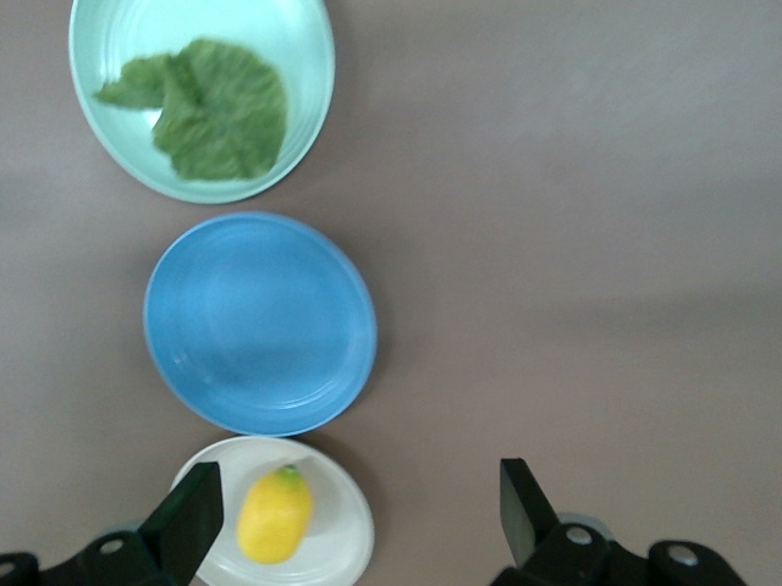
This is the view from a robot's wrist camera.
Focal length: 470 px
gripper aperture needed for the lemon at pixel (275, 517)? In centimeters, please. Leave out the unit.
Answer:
6.0
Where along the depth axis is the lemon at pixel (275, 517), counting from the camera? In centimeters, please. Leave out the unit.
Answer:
39.3
